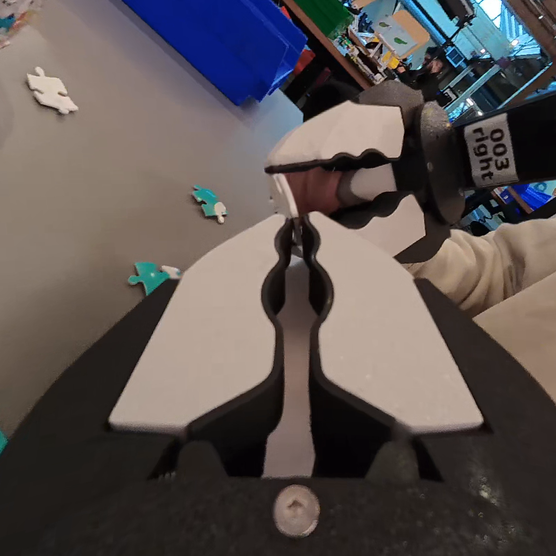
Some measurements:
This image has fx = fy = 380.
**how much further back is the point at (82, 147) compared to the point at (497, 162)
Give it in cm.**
5.1 cm

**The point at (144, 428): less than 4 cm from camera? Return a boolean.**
false

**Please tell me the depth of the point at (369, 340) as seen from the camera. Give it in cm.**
7.8 cm

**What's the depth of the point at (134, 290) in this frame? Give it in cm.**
22.3 cm

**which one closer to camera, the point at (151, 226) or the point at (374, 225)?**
the point at (374, 225)

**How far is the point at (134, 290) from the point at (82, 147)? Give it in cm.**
11.4 cm

